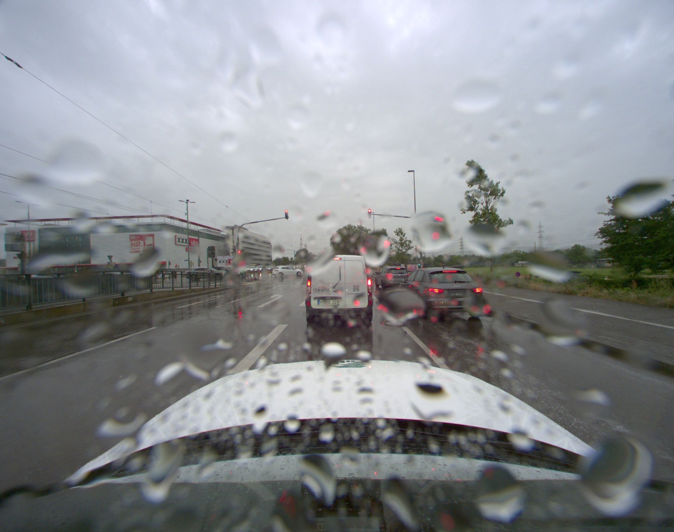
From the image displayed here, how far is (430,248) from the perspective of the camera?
76.5 ft

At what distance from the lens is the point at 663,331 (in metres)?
4.76

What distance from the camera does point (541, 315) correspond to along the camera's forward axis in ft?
21.2

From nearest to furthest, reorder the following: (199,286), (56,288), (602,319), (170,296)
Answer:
(602,319) → (56,288) → (170,296) → (199,286)

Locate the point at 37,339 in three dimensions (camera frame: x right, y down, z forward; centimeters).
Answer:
(-819, 198, 678)

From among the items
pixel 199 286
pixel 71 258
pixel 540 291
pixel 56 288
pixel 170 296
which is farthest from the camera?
pixel 71 258

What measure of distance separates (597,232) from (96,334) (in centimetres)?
4692

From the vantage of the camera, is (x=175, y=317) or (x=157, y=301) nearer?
(x=157, y=301)

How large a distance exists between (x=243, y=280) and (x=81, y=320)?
56.7 ft

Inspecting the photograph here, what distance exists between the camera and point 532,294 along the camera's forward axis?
9.81 m

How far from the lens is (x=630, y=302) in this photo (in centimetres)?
740

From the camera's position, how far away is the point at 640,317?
5.77 metres

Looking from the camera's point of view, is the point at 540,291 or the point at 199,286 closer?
the point at 540,291

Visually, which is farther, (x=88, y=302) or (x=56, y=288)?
(x=88, y=302)

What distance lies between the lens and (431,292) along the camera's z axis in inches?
265

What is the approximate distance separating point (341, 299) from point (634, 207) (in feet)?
134

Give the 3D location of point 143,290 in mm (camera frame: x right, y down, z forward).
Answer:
(-8493, 1082, 10792)

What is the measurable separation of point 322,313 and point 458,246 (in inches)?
779

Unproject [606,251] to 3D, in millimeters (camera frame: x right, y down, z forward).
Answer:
(35250, -1756, 33569)

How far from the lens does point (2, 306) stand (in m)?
6.28

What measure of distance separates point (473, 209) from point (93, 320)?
1991 centimetres

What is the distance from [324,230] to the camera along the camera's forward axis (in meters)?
6.26

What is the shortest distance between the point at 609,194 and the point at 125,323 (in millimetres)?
47333
